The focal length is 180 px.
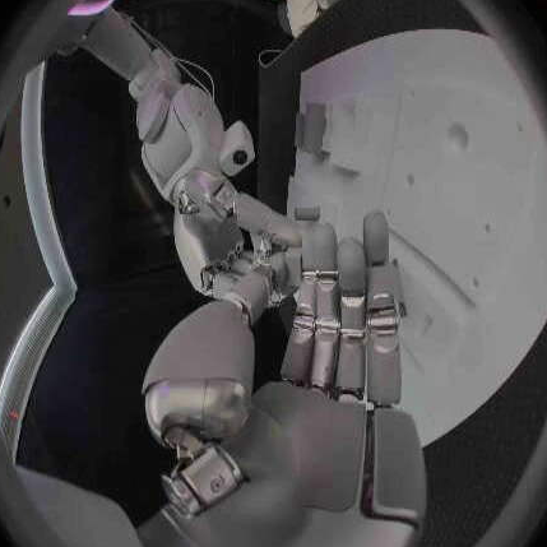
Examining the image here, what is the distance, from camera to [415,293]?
0.388ft

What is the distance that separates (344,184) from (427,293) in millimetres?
143

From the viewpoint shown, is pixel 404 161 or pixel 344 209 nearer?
pixel 404 161

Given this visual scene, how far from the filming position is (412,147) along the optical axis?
10.0 cm

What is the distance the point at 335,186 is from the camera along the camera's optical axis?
215 mm

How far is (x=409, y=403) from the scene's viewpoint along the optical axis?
0.124 meters

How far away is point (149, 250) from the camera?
1.380 meters

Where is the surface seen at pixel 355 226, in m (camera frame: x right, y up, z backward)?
(0.098, 0.046, -0.192)

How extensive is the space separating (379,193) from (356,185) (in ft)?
0.120

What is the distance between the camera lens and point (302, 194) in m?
0.290

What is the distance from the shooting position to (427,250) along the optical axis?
0.338 feet

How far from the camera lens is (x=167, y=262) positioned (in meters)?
1.528

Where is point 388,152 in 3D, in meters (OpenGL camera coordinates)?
(0.107, 0.092, -0.126)

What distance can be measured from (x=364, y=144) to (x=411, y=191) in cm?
7.1

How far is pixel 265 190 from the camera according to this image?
562mm

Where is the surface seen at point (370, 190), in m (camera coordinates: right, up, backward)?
(0.103, 0.072, -0.160)

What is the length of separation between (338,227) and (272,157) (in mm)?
336

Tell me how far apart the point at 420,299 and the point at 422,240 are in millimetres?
39

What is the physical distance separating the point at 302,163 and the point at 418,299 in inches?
10.24

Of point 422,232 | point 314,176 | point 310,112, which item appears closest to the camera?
point 422,232

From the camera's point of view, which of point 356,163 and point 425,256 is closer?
point 425,256

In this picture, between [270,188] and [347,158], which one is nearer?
[347,158]

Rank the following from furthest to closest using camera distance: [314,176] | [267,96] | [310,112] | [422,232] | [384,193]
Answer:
1. [267,96]
2. [314,176]
3. [310,112]
4. [384,193]
5. [422,232]
